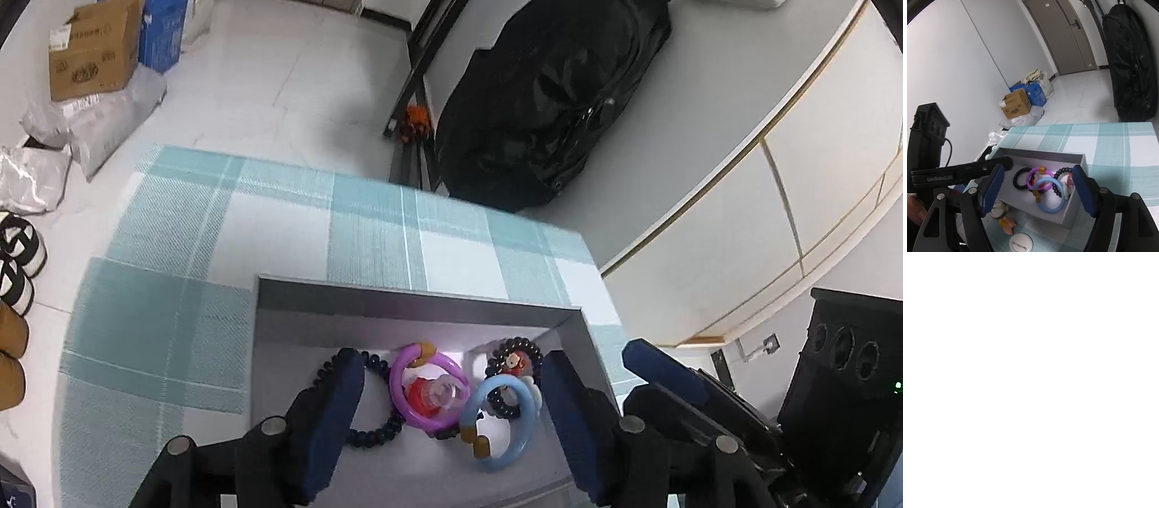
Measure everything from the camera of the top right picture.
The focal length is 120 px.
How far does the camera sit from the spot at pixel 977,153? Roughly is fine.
approximately 106 centimeters
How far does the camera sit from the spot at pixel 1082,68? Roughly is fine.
approximately 205 centimeters
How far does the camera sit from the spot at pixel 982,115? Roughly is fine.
approximately 112 centimeters
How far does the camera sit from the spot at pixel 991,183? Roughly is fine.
approximately 8 centimeters
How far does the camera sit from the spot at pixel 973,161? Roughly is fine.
approximately 102 centimeters
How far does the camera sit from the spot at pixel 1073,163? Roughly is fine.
approximately 17 centimeters
